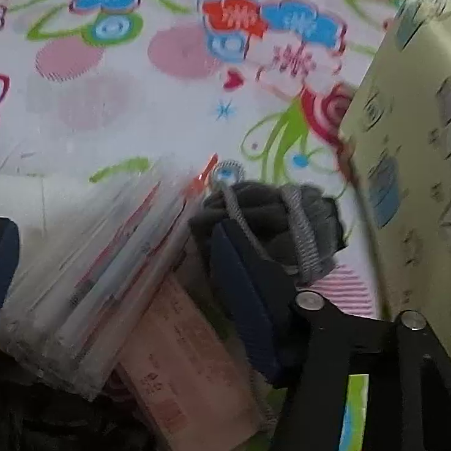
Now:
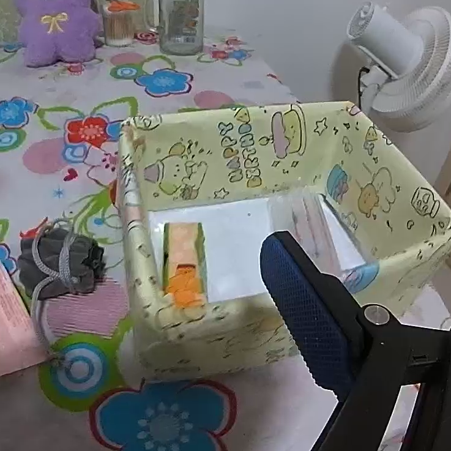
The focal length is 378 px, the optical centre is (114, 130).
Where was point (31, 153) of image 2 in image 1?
[160, 46]
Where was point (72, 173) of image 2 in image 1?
[235, 77]
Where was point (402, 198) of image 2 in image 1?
out of view
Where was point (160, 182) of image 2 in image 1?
hidden
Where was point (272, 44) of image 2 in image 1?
out of view
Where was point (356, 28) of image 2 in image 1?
out of view
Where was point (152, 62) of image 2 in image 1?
out of view
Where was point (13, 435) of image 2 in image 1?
out of view
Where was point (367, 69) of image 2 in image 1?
out of view
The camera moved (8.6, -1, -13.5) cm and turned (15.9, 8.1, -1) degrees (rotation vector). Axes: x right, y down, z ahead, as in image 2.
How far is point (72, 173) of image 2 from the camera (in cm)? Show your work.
Same point in image 1: (235, 77)
Lens distortion: too large to triangulate
Depth ≈ 37.5 cm
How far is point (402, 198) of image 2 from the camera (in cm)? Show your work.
Same point in image 1: out of view, so can't triangulate
Depth ≈ 19.9 cm
